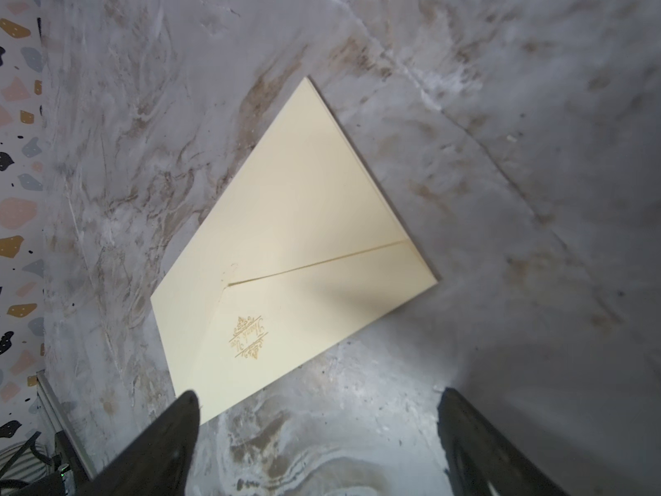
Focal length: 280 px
Prompt: In this picture, how far from the camera is the spot at (x=181, y=136)? (in inches)
Response: 8.2 inches

Prompt: which one closer to camera, the spot at (x=619, y=258) or the spot at (x=62, y=210)?
Response: the spot at (x=619, y=258)

Prompt: What's the depth of the spot at (x=312, y=146) in this frame? (in inches)
Response: 5.4 inches

